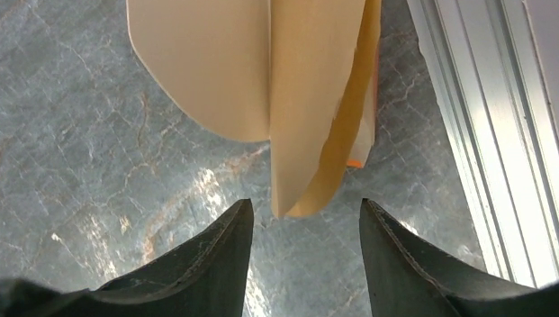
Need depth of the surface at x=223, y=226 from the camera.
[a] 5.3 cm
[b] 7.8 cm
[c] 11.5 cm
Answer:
[c] 11.5 cm
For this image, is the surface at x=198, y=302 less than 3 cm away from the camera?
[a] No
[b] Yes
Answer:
[a] No
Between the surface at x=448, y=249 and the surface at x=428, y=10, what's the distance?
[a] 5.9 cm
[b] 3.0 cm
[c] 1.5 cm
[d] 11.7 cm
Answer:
[d] 11.7 cm
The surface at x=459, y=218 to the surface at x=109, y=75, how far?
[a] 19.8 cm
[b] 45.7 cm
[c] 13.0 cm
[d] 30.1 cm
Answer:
[a] 19.8 cm
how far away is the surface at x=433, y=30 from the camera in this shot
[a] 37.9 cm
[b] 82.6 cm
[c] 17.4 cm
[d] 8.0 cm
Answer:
[c] 17.4 cm
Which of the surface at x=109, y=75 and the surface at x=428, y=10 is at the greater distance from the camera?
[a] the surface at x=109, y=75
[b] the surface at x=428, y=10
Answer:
[a] the surface at x=109, y=75
